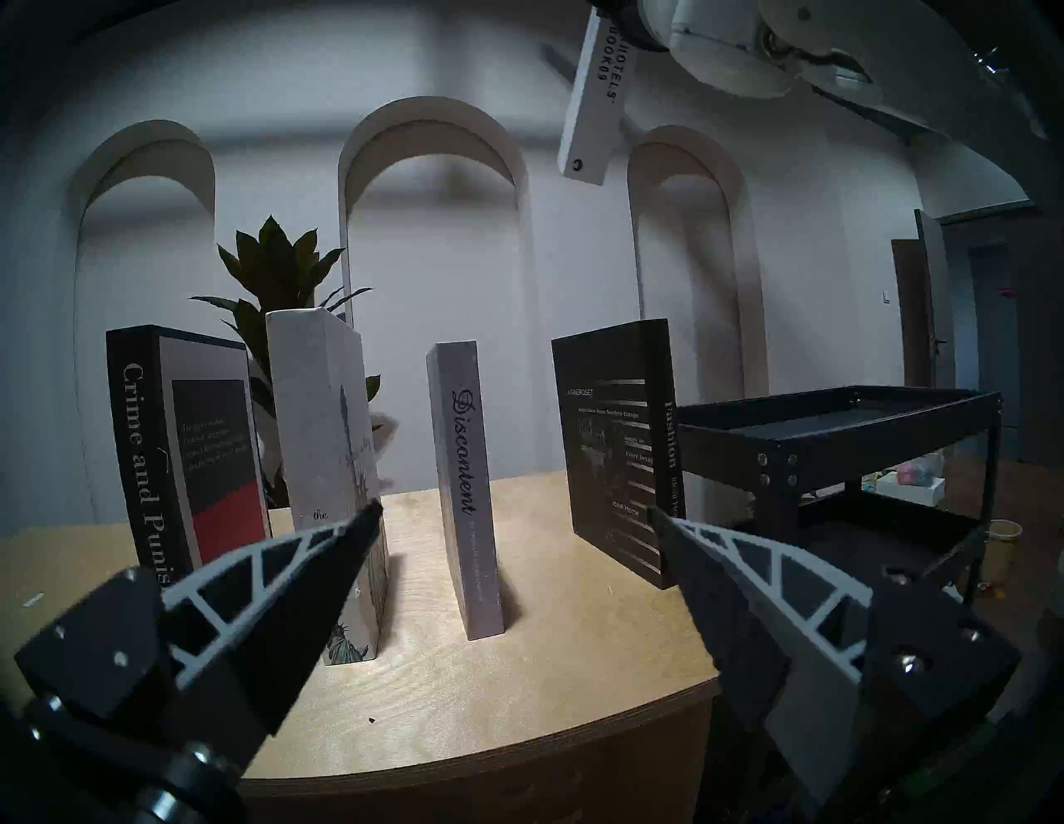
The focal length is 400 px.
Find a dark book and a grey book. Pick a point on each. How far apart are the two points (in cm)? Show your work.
Dark book: at (615, 373), depth ≈ 38.4 cm
Grey book: at (452, 361), depth ≈ 29.7 cm
Gap across the image ≈ 14.1 cm
Depth gap = 38.4 - 29.7 = 8.7 cm
Distance = √(gap across the image² + depth gap²) = √(14.1² + 8.7²) = 16.6 cm
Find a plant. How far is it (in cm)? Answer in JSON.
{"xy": [282, 273], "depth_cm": 120.4}
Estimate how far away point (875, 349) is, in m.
2.661
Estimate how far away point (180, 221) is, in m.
1.473
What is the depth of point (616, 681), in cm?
25.6
